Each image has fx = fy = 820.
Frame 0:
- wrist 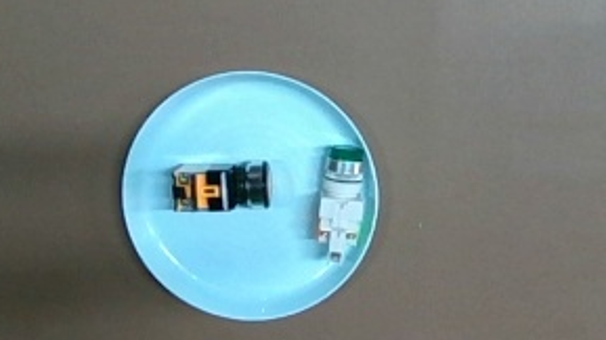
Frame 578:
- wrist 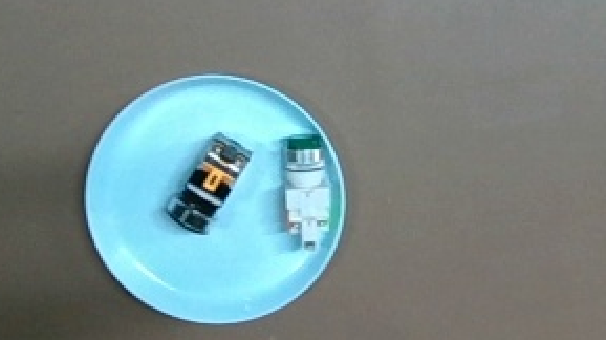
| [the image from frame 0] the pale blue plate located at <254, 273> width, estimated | 19 centimetres |
